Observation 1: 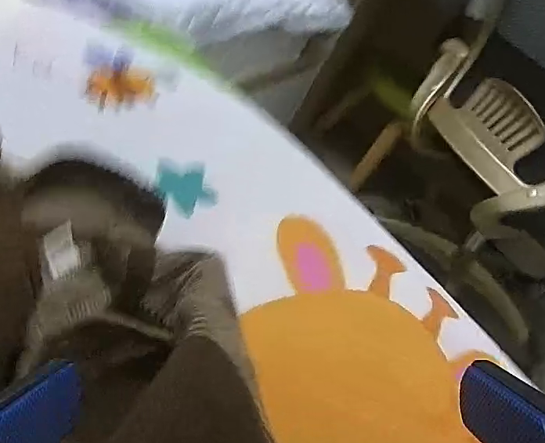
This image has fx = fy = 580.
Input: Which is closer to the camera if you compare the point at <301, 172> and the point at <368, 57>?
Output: the point at <301, 172>
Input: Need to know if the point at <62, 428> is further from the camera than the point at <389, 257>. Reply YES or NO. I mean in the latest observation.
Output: NO
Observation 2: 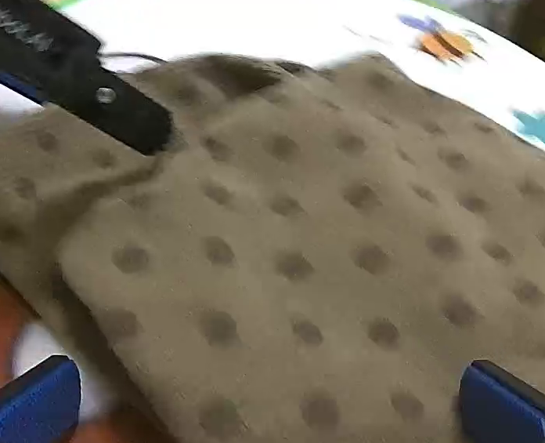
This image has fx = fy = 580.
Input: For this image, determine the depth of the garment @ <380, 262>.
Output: 16.8 cm
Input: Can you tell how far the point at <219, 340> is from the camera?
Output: 13.8 cm
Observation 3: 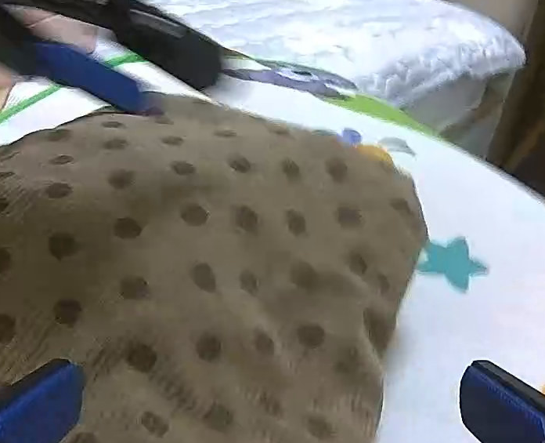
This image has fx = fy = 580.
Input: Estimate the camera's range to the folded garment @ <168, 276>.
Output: 17.6 cm
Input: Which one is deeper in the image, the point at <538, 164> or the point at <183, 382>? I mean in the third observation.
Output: the point at <538, 164>
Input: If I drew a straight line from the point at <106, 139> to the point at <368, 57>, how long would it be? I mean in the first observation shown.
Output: 137.1 cm
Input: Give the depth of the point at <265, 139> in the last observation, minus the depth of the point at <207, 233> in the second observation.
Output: 8.0 cm
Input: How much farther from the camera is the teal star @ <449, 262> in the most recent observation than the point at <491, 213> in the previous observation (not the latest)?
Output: 12.7 cm
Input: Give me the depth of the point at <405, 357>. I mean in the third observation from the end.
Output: 32.6 cm
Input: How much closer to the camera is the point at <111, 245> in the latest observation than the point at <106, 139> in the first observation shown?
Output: 17.7 cm
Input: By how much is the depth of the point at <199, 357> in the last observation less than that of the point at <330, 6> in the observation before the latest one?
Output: 26.4 cm
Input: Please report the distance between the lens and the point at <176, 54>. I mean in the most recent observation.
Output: 18.2 cm
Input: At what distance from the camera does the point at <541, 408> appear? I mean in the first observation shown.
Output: 9.6 cm
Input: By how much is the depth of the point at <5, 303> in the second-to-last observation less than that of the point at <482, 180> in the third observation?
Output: 24.7 cm
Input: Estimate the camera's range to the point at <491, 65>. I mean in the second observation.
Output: 40.9 cm
